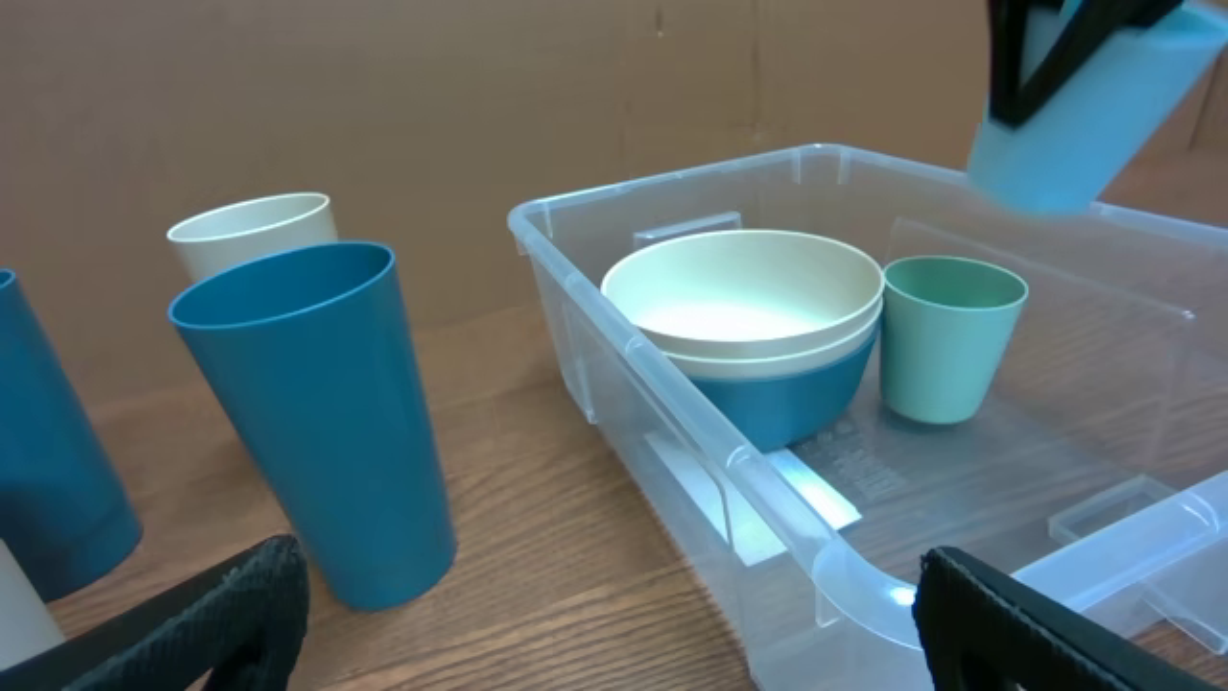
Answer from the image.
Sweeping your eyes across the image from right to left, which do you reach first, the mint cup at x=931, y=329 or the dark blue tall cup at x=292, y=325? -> the mint cup
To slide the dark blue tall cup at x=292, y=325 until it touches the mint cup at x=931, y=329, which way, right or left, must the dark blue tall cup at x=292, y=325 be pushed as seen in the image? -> right
